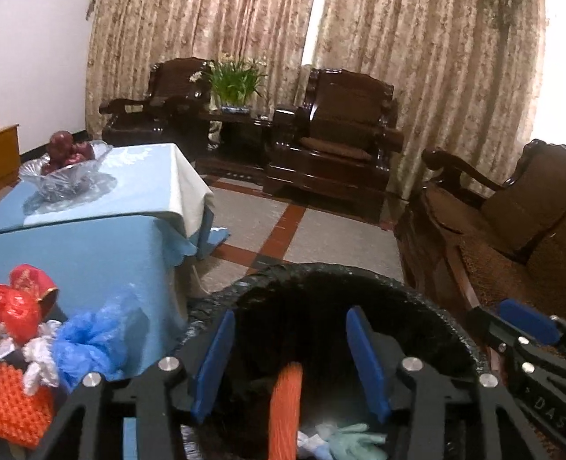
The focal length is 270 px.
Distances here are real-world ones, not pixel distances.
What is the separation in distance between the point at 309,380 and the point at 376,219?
151.1 centimetres

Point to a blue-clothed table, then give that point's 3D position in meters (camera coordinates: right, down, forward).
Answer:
[69, 263], at (-0.322, 0.043, 0.311)

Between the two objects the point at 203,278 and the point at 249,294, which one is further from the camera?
the point at 203,278

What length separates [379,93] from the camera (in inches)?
76.17

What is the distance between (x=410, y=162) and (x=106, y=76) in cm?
373.8

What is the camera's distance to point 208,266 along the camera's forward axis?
113.6 centimetres

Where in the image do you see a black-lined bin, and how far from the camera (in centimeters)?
[406,318], 31.7 centimeters

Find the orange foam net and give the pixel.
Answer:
[284,425]

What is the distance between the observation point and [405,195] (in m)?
2.352

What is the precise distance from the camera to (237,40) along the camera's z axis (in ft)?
6.800

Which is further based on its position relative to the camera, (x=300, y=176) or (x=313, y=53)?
(x=313, y=53)

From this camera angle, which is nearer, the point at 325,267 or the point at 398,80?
the point at 325,267

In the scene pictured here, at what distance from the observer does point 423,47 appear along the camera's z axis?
5.708 ft

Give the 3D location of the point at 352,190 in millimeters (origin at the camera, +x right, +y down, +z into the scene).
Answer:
(442, -257, 1685)

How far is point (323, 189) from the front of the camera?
1.733 metres

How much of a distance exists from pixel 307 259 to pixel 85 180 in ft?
3.290

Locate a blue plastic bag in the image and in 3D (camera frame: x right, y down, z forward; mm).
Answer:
(91,342), at (-171, 95, 179)

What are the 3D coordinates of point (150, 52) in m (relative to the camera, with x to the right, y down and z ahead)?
(-1.506, -2.038, 2.317)

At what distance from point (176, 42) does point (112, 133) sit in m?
1.236

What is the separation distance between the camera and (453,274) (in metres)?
0.718

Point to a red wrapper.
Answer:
(18,307)

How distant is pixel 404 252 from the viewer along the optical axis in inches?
52.24
